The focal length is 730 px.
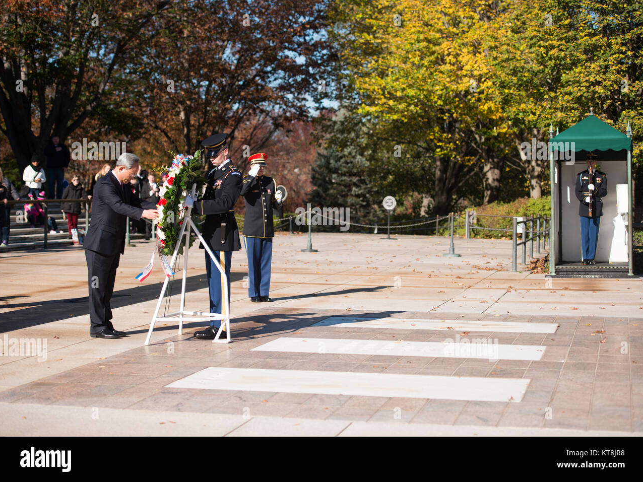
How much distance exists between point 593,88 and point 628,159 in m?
11.9

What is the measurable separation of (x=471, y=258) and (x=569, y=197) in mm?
3438

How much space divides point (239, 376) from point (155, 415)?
49.2 inches

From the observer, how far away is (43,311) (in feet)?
32.7

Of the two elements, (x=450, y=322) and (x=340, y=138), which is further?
(x=340, y=138)

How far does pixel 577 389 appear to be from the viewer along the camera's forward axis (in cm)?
579

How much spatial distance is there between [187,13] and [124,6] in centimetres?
353

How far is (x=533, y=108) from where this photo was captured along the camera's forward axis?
27.0 m

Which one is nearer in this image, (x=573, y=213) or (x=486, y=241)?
(x=573, y=213)

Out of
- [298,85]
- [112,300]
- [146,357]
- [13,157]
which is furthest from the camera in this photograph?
[13,157]

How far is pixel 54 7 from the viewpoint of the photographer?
78.7 feet

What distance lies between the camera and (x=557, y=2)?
25.1 meters

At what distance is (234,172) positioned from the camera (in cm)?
803

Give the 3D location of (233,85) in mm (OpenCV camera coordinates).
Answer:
(-3820, -6704, 31677)

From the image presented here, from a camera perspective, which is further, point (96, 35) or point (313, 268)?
point (96, 35)

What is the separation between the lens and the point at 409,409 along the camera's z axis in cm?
529

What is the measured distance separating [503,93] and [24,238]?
18280mm

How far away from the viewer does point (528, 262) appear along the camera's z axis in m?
17.0

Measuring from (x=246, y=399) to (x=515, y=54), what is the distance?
24.7 m

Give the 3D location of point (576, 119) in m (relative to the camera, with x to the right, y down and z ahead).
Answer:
(8.78, -4.18, 25.21)

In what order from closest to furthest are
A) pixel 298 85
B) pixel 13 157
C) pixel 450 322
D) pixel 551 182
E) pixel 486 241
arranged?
pixel 450 322 < pixel 551 182 < pixel 486 241 < pixel 298 85 < pixel 13 157

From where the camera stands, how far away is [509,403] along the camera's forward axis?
5416 mm

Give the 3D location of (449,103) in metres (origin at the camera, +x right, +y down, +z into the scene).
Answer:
(5.53, -5.95, 31.71)
